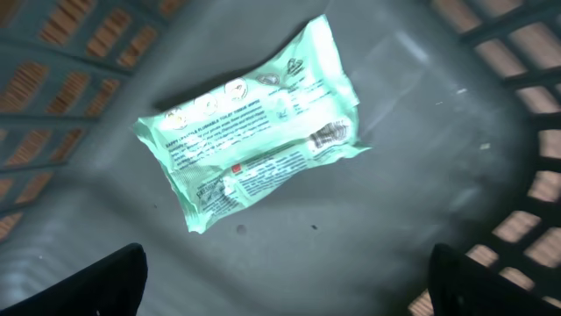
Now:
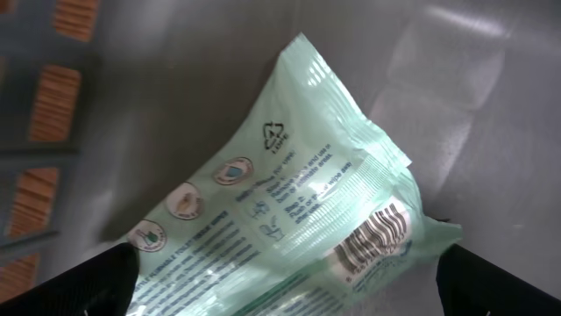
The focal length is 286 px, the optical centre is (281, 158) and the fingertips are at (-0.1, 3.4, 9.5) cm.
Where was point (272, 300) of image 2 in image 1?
[270, 155]
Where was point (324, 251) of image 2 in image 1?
[306, 133]
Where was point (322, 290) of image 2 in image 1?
[299, 153]
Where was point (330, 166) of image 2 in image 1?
[320, 90]
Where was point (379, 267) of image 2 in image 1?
[330, 150]
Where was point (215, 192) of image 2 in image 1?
[255, 88]
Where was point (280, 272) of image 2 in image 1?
[280, 139]
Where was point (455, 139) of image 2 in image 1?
[385, 107]
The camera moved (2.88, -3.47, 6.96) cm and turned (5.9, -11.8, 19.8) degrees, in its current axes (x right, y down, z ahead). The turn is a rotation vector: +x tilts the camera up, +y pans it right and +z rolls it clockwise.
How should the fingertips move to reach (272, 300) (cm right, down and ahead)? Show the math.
Same point in image 1: (270, 155)
Lens distortion: small
With the camera's turn undone = (270, 155) rotated by (-5.9, 11.8, -19.8) degrees = (333, 178)
Parallax in y = 178 - 300 = -122 px
Pixels from centre = 178 - 158 = 20 px
Depth = (focal length * move down - pixels from centre * move ahead) / parallax = (286 * (-3.47) - 20 * 6.96) / (-122) = (-992.42 - 139.2) / (-122) = -1131.62 / (-122) = 9.3 cm
Right of the camera = (x - centre x) * depth / focal length = (272 - 281) * 9.3 / 286 = -0.3 cm
Down from the camera = (y - centre y) * depth / focal length = (300 - 158) * 9.3 / 286 = 4.6 cm
From the fingertips = (right, down, depth) - fingertips = (-0.3, 4.6, 9.3) - (-0.1, 3.4, 9.5) = (-0.2, 1.2, -0.2) cm
Between the fingers? maybe
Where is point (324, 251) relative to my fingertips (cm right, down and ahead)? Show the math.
Same point in image 1: (306, 133)
Lens distortion: small
With the camera's turn undone = (306, 133) rotated by (-5.9, 11.8, -19.8) degrees = (361, 144)
Parallax in y = 144 - 251 = -107 px
Pixels from centre = 144 - 158 = -14 px
Depth = (focal length * move down - pixels from centre * move ahead) / parallax = (286 * (-3.47) - (-14) * 6.96) / (-107) = (-992.42 - (-97.44)) / (-107) = -894.98 / (-107) = 8.4 cm
Right of the camera = (x - centre x) * depth / focal length = (324 - 281) * 8.4 / 286 = 1.3 cm
Down from the camera = (y - centre y) * depth / focal length = (251 - 158) * 8.4 / 286 = 2.7 cm
From the fingertips = (right, down, depth) - fingertips = (1.3, 2.7, 8.4) - (-0.1, 3.4, 9.5) = (1.4, -0.7, -1.1) cm
Between the fingers? maybe
